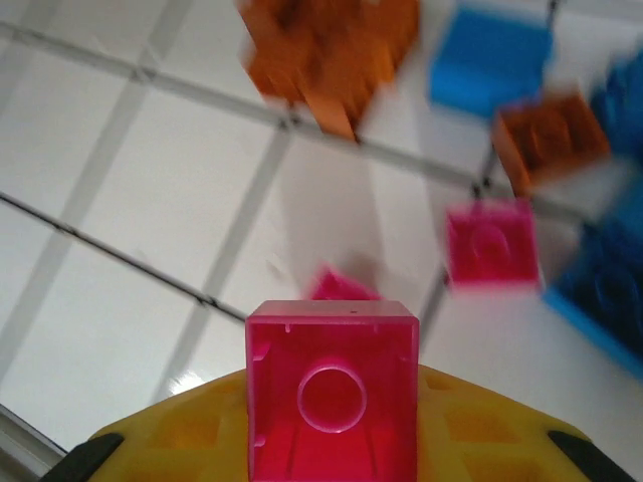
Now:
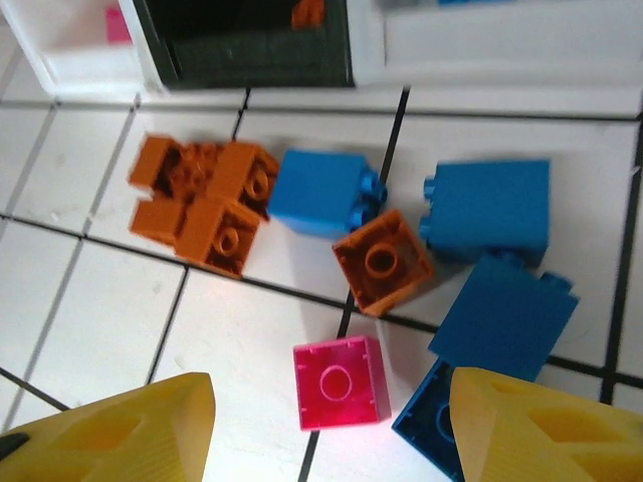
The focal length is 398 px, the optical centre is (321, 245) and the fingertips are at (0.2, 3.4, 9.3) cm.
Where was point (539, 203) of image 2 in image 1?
out of view
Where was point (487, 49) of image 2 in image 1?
out of view
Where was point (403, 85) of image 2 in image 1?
out of view
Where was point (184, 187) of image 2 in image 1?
[312, 25]
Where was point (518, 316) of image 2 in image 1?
out of view
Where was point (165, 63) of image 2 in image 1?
out of view
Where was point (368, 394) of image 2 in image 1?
[527, 256]
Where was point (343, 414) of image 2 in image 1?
[499, 272]
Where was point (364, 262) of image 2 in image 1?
[527, 134]
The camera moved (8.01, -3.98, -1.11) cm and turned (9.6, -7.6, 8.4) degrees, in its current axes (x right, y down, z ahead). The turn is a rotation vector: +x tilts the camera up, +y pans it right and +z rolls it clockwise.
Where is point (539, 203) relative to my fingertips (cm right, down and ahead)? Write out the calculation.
In image 1: out of view, so can't triangulate
Estimated depth ≈ 13.2 cm
Right of the camera = (x - centre x) * depth / focal length = (539 - 321) * 13.2 / 398 = 7.2 cm
Down from the camera = (y - centre y) * depth / focal length = (203 - 245) * 13.2 / 398 = -1.4 cm
From the fingertips = (right, down, depth) - fingertips = (7.2, -1.4, 13.2) - (0.2, 3.4, 9.3) = (7.0, -4.8, 3.9) cm
Between the fingers? no
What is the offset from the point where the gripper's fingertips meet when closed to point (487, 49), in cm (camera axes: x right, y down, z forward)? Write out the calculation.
In image 1: out of view, so can't triangulate
Estimated depth ≈ 15.0 cm
Right of the camera ≈ 6.4 cm
Down from the camera ≈ -7.5 cm
From the fingertips = (right, down, depth) - fingertips = (6.4, -7.5, 15.0) - (0.2, 3.4, 9.3) = (6.2, -10.9, 5.7) cm
Between the fingers? no
